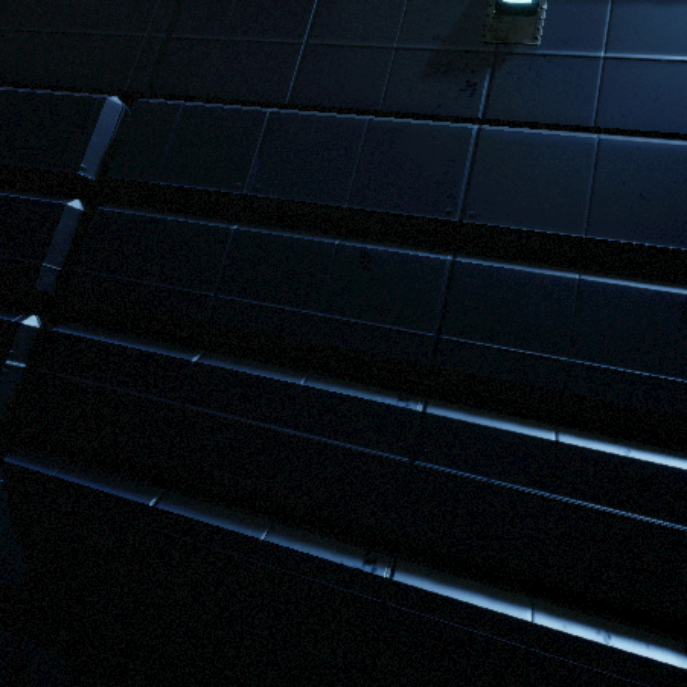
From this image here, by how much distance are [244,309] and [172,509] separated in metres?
1.31

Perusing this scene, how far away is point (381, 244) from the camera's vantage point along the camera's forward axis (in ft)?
10.5

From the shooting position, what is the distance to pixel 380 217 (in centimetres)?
320

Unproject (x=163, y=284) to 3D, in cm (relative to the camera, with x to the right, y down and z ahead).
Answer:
(-125, -42, 342)

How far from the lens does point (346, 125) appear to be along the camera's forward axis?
132 inches

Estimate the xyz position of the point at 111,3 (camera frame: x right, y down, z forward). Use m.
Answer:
(-2.13, -3.14, 4.40)

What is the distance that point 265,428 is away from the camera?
120 inches

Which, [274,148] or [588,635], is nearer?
[588,635]

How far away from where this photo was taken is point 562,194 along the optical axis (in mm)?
2934

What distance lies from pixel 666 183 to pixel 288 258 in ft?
7.77

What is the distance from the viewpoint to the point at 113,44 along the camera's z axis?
4.29 metres

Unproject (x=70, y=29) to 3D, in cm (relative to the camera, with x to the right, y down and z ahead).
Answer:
(-251, -291, 444)

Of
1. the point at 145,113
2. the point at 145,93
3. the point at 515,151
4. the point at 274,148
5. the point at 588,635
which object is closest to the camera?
the point at 588,635

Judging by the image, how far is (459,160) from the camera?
313cm

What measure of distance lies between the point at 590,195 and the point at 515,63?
1.28m

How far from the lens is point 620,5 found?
333 cm

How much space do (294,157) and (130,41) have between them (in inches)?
87.8

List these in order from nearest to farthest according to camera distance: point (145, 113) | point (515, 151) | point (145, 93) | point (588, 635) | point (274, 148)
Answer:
point (588, 635)
point (515, 151)
point (274, 148)
point (145, 113)
point (145, 93)

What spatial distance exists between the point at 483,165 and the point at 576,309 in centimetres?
110

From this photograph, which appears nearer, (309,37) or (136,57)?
(309,37)

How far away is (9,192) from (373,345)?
326cm

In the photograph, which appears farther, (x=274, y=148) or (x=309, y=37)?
(x=309, y=37)

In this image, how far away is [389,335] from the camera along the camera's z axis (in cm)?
299
